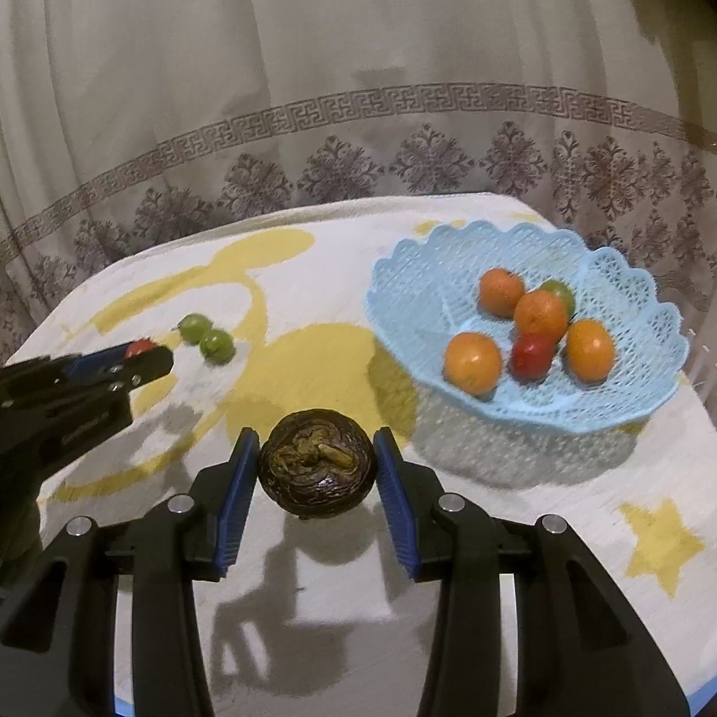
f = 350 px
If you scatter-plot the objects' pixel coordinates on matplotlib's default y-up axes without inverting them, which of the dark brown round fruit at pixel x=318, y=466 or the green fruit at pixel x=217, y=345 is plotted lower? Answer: The green fruit.
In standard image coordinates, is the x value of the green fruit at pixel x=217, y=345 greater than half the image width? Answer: No.
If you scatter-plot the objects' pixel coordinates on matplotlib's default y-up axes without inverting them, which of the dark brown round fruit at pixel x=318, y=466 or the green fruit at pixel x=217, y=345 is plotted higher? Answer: The dark brown round fruit.
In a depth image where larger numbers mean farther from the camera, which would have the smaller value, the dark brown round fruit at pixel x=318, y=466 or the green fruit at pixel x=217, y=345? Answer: The dark brown round fruit.
